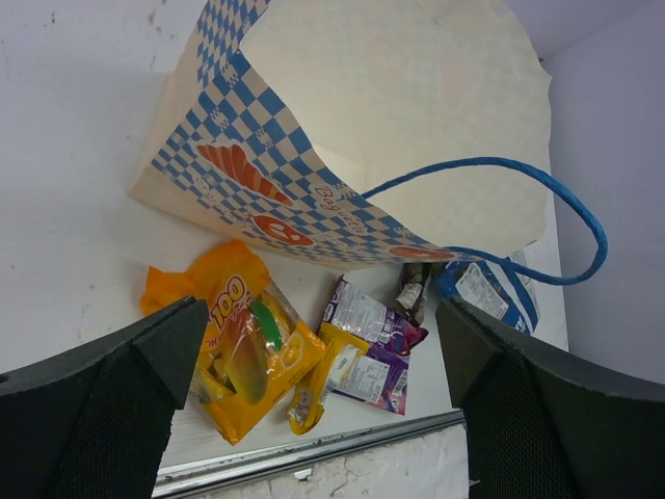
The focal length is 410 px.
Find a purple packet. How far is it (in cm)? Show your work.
Position in the image: (375, 382)
Edge pixels: (352, 397), (384, 306)
Size in pixels = √((384 − 352)² + (397 − 306)²) = 96 px
Real size ≈ 11.9 cm
Depth = focal length × real size ÷ size in pixels = 410 × 11.9 ÷ 96 = 50.8 cm
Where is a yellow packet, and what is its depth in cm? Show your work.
Position in the image: (345, 347)
Edge pixels: (298, 434), (347, 333)
Size in pixels = √((347 − 298)² + (434 − 333)²) = 112 px
Real size ≈ 12.4 cm
Depth = focal length × real size ÷ size in pixels = 410 × 12.4 ÷ 112 = 45.4 cm
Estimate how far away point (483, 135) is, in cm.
39.2
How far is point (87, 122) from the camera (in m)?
0.390
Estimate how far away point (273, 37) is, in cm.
38.1
